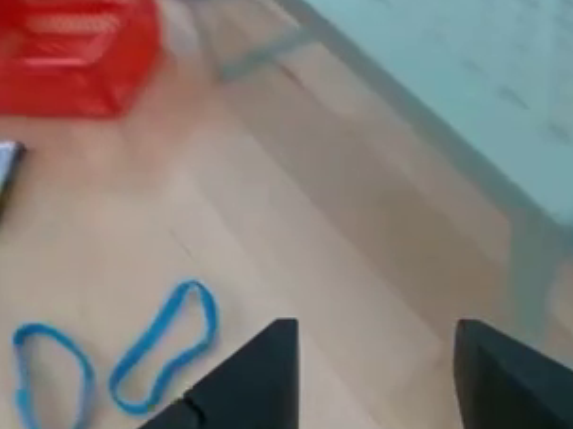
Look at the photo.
Give me the range from the camera to pixel (x=116, y=293). Report lengths in centimeters.
The depth of pixel (x=116, y=293) is 33.4 centimeters.

Give the depth of pixel (x=441, y=361) relative to the camera. Report lengths in centimeters.
The distance from the camera to pixel (x=441, y=361) is 26.9 centimeters.

Is it pixel (x=197, y=102) or pixel (x=339, y=40) that's farther from the camera?
Of pixel (x=197, y=102) and pixel (x=339, y=40), the one farther from the camera is pixel (x=197, y=102).

Camera-to-pixel (x=8, y=116) range in centimeters?
In camera coordinates, pixel (x=8, y=116) has a depth of 45.8 centimeters.

